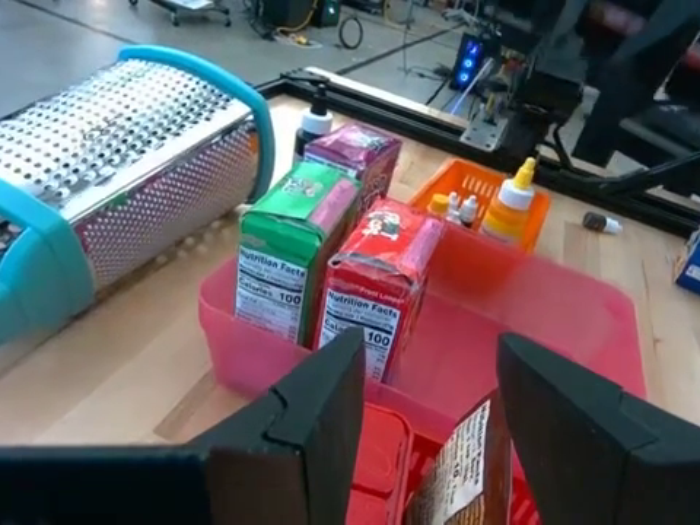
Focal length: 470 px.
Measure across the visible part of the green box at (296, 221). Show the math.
True size ≈ 9.3 cm
Edge pixels: (260, 325), (317, 163)
Size in pixels = √((317 − 260)² + (325 − 163)²) = 172 px
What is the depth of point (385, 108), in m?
0.74
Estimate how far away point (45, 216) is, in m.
0.25
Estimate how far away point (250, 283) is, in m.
0.23
